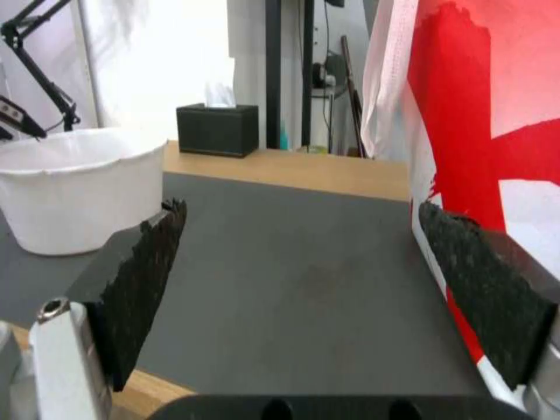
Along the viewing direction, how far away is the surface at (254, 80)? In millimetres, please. 1006 millimetres.
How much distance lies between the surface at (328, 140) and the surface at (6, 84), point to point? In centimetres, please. 162 centimetres.
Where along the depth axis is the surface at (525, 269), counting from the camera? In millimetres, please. 79 millimetres.
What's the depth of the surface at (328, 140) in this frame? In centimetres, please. 194 centimetres.
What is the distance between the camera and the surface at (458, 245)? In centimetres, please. 10 centimetres.
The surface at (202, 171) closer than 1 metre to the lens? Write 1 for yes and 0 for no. 1
